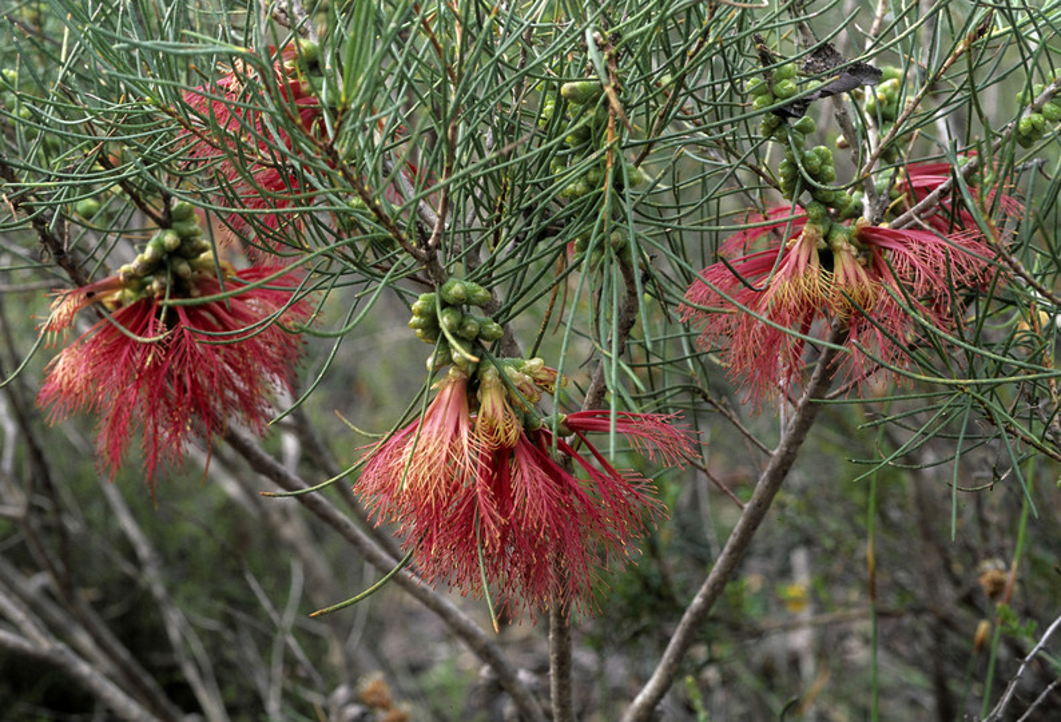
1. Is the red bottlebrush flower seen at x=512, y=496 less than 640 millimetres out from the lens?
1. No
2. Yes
2
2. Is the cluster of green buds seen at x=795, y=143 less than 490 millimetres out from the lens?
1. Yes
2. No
1
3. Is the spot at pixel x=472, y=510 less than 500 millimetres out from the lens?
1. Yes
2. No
1
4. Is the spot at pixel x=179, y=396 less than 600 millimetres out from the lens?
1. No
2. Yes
2
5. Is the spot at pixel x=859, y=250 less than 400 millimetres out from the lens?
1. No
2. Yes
2
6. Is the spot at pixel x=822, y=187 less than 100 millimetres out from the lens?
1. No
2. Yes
1
